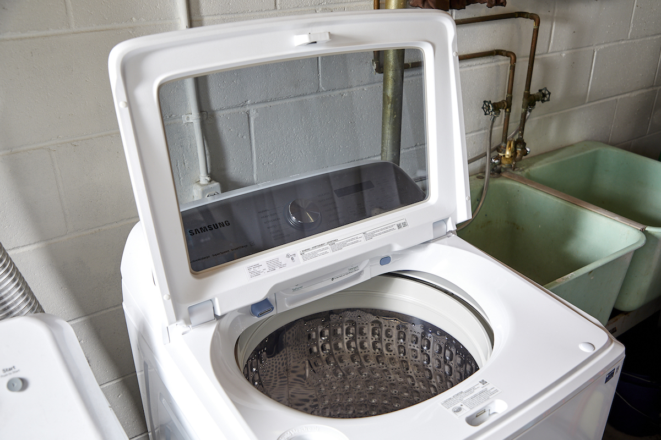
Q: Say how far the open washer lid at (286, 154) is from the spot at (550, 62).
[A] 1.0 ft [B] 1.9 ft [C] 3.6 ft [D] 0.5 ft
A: [C] 3.6 ft
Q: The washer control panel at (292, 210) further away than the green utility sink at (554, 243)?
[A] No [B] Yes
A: [A] No
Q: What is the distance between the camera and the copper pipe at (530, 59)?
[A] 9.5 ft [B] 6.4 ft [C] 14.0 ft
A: [B] 6.4 ft
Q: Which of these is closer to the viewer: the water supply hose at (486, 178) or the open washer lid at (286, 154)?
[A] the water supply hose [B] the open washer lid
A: [B] the open washer lid
